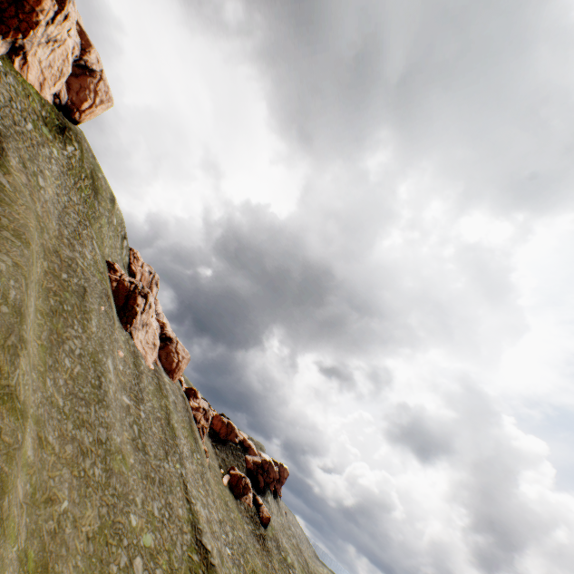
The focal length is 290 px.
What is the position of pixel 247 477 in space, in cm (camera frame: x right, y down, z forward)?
(-873, 4131, 6300)

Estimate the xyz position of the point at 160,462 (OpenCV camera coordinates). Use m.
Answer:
(-15.25, 20.96, 34.78)

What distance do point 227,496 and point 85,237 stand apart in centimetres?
5095

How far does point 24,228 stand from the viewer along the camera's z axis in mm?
20656

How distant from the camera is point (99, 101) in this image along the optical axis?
4843 cm

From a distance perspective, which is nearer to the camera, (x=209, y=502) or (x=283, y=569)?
(x=209, y=502)

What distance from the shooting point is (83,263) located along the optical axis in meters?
36.7

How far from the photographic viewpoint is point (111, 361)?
33112 millimetres

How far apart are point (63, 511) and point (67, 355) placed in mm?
12053

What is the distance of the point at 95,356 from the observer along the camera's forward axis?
29657 mm

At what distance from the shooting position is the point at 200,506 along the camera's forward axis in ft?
126

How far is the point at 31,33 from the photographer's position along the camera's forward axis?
1335 inches

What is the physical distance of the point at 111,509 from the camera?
76.5 feet

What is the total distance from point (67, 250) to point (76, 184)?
15.4m

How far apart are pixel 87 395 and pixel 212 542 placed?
25.2 metres

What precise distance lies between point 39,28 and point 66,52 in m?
5.90

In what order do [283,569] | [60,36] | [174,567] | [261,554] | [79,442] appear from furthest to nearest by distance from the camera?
[283,569] → [261,554] → [60,36] → [174,567] → [79,442]

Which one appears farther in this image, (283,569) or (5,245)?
(283,569)

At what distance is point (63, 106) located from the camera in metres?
44.9

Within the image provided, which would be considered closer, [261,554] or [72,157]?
[72,157]

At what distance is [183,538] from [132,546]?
376 inches

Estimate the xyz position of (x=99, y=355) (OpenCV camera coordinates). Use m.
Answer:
(-19.76, 7.24, 30.50)

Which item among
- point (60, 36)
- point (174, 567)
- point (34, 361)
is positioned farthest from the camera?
point (60, 36)
